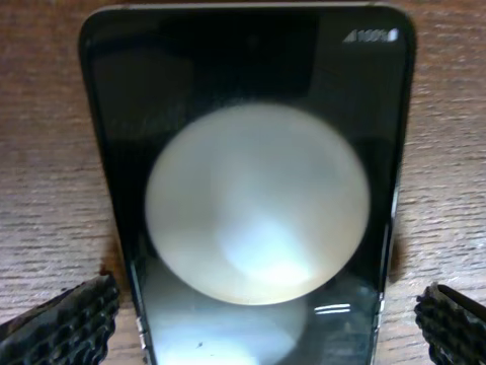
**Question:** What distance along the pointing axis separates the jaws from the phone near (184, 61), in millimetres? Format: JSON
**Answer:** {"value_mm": 5}

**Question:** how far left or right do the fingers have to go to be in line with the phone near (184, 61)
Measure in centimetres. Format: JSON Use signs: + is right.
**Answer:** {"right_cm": -1.9}

